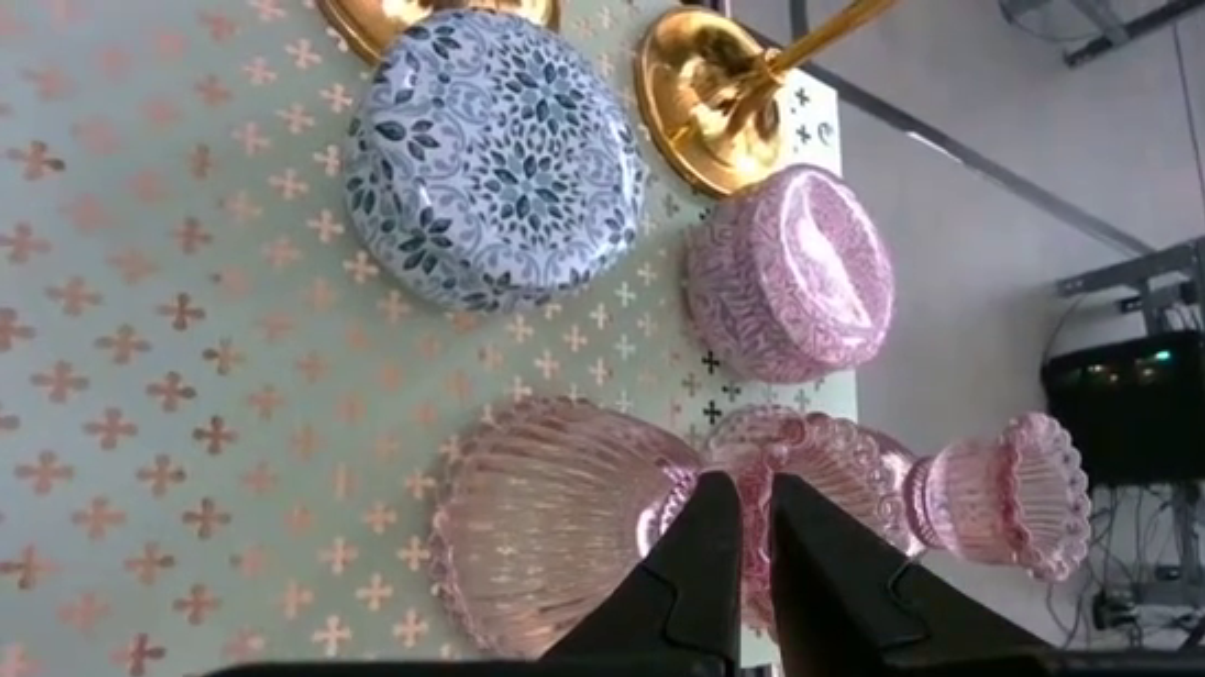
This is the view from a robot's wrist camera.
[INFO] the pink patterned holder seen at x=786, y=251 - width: 6.4 centimeters
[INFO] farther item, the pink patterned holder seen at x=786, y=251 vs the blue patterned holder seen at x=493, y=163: the pink patterned holder
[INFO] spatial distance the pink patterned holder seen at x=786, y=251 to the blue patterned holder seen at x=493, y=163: 8.3 centimeters
